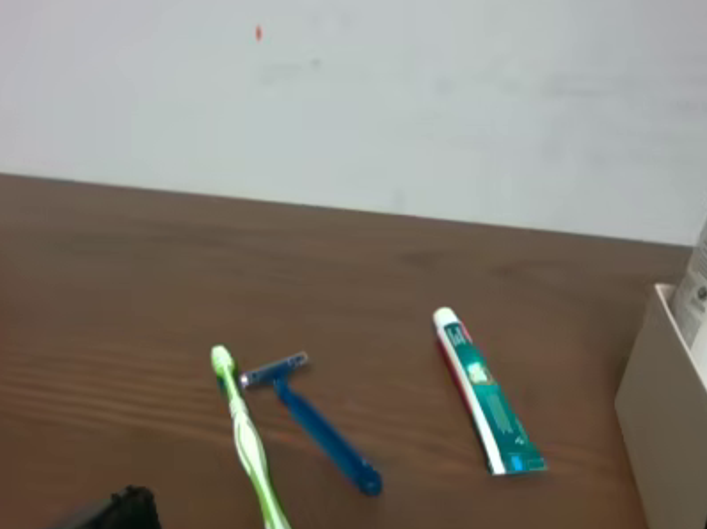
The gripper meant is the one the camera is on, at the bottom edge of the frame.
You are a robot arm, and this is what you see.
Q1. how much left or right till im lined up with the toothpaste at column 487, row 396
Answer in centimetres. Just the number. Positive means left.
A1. -4.1

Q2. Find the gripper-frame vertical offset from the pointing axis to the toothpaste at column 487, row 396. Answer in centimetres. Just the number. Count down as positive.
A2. 13.1

